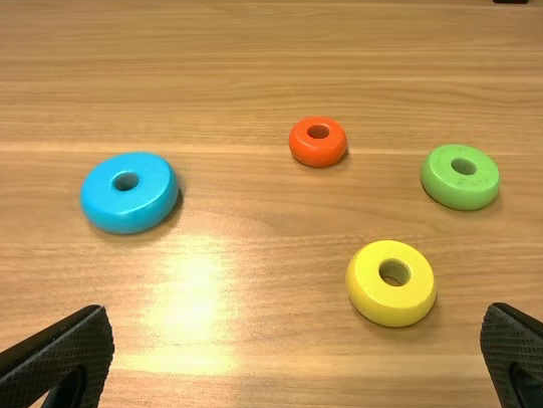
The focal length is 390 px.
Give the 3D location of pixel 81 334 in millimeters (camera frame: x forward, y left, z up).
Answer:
(75, 35, -24)

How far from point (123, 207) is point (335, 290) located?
0.445 ft

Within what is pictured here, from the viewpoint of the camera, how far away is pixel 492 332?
7.6 cm

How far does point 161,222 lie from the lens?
0.260 metres

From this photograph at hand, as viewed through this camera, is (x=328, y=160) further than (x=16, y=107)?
No

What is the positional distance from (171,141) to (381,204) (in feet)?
0.558

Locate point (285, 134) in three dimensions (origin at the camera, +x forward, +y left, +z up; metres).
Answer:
(0.319, -0.012, 0.057)

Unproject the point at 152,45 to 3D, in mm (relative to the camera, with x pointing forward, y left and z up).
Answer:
(421, 127, 169)

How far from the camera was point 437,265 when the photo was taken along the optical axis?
0.764ft

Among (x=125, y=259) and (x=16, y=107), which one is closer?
(x=125, y=259)

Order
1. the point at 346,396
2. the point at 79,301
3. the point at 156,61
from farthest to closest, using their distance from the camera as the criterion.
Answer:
1. the point at 156,61
2. the point at 79,301
3. the point at 346,396

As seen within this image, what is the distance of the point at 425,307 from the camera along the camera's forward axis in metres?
0.198

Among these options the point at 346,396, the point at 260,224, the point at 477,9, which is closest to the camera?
the point at 346,396

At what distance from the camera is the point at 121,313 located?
0.218 metres

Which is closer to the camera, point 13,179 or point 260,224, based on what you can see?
point 260,224

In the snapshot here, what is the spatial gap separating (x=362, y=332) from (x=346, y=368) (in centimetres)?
2.1

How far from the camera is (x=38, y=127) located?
329 millimetres

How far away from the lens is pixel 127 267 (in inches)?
9.34

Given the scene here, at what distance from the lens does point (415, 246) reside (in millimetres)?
243

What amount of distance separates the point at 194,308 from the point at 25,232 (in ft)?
0.413

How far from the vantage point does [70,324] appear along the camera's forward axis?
7.6 centimetres

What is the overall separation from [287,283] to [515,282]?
0.441 ft

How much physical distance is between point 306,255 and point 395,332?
0.067 metres
